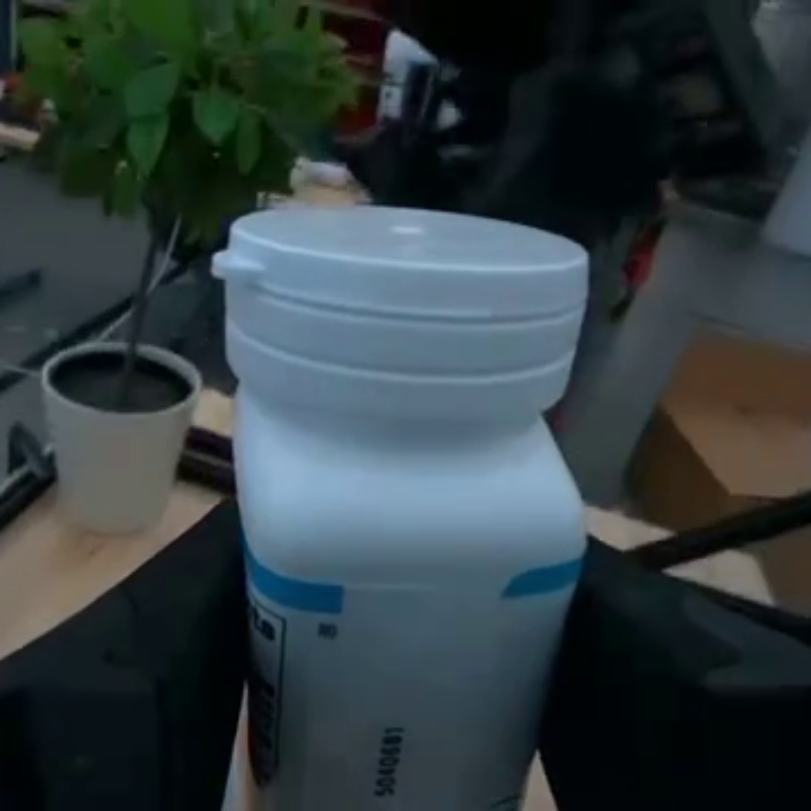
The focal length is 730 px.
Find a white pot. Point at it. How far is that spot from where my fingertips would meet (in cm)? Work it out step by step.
Where the fingertips would meet: at (383, 539), depth ≈ 11.0 cm
White pot: at (120, 429), depth ≈ 59.2 cm
Ahead = object depth - fingertip depth = 59.2 - 11.0 = 48.2 cm
Right of the fingertips ≈ -16.8 cm
Down from the fingertips ≈ -0.5 cm
Total distance = √(ahead² + right² + down²) = √(48.2² + (-16.8)² + (-0.5)²) = 51.0 cm
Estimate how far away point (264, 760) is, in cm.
8.5
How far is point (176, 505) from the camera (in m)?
0.72
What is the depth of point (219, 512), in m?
0.10
